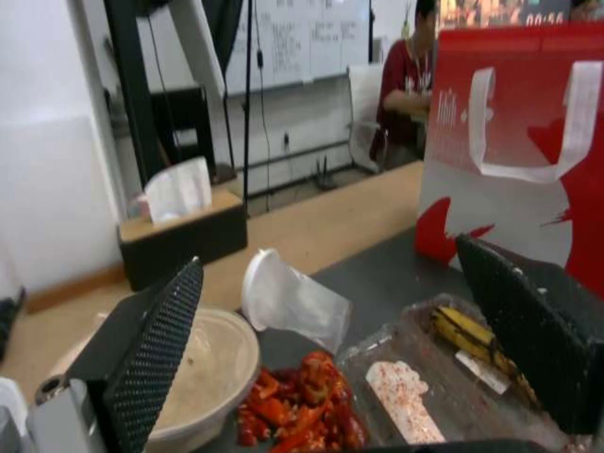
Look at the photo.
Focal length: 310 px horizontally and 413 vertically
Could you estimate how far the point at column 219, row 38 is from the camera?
It's roughly 114.5 cm from the lens.
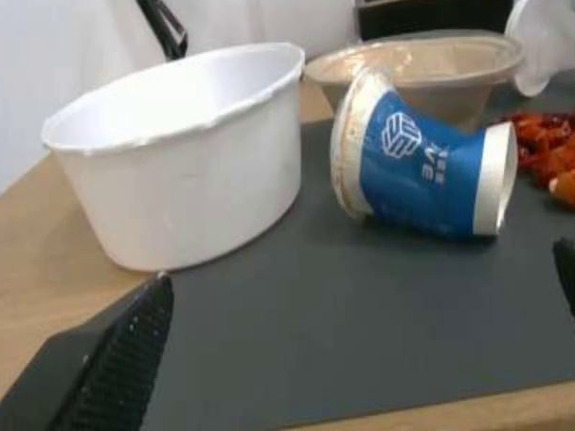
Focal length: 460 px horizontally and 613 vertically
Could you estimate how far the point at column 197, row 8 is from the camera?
It's roughly 81.4 cm from the lens.
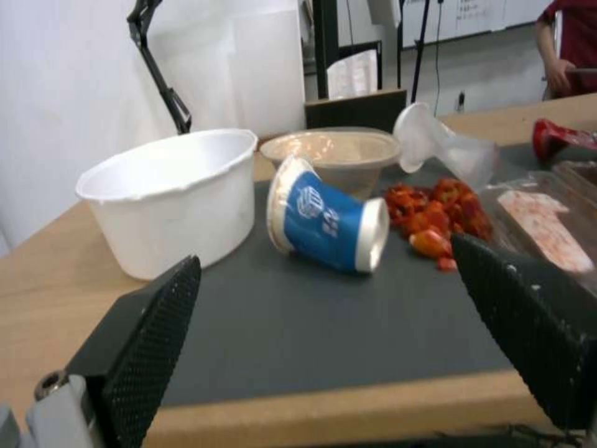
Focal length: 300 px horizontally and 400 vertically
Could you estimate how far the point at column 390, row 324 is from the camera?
It's roughly 26.1 cm from the lens.
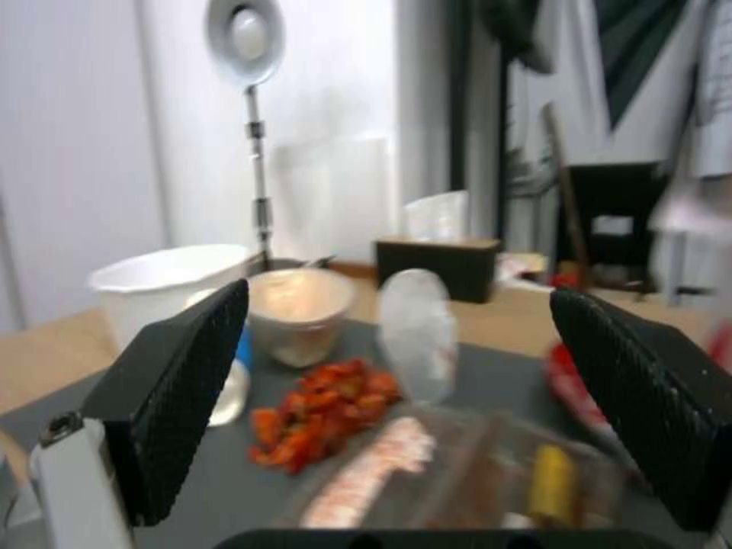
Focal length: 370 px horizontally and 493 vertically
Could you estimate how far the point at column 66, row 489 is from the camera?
It's roughly 5.9 cm from the lens.
